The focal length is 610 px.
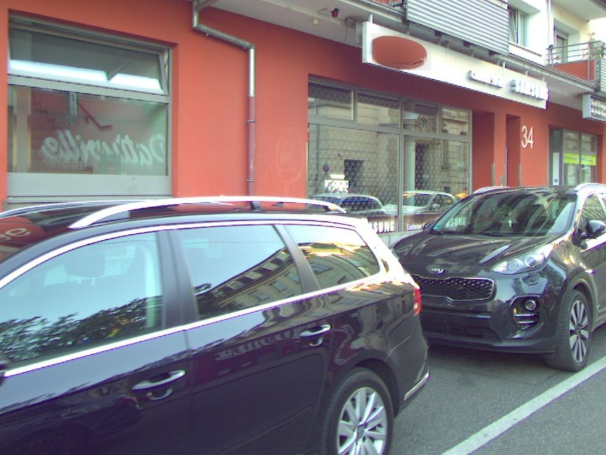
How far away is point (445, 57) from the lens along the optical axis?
11178 millimetres

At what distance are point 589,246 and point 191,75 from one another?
516 centimetres

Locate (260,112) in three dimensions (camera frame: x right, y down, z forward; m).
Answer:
(-0.67, -1.71, 9.40)

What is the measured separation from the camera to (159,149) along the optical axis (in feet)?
27.7

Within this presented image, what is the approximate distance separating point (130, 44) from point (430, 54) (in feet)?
17.8

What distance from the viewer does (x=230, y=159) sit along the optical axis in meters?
8.96

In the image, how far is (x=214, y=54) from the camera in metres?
8.60

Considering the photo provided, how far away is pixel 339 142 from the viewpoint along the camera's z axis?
127 feet

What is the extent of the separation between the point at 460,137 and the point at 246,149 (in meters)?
7.16

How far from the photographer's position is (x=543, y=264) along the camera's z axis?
565 centimetres

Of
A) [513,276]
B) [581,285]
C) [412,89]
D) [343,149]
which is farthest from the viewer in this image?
[343,149]

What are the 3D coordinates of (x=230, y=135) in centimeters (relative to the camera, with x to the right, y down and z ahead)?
(-109, -131, 895)

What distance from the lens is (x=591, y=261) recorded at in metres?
6.02

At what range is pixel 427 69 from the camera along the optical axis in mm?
10722

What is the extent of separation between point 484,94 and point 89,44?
1055cm

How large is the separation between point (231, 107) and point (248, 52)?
2.94 ft

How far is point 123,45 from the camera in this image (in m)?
7.72

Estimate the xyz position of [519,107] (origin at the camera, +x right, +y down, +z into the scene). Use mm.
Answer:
(5599, -3060, 16933)

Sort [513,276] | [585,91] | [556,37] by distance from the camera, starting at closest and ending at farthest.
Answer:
1. [513,276]
2. [585,91]
3. [556,37]

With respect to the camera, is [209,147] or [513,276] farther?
[209,147]

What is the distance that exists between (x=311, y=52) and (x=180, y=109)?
299cm

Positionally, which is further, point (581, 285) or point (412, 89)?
point (412, 89)

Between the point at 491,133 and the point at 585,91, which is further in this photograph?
the point at 585,91
